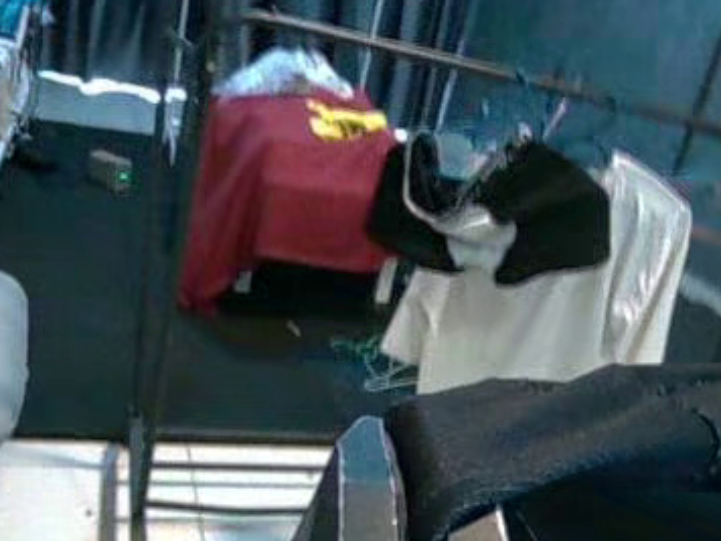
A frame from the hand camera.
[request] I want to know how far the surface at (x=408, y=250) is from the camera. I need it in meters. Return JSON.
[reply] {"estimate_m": 1.302}
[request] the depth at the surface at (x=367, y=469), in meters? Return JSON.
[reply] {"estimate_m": 0.084}
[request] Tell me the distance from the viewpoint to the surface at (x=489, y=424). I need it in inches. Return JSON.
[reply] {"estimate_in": 3.8}
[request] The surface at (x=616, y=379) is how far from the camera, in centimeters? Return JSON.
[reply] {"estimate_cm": 11.5}
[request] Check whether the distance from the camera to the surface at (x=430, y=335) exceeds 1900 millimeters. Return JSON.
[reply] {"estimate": false}
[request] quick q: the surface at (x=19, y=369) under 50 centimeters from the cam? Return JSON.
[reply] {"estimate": false}
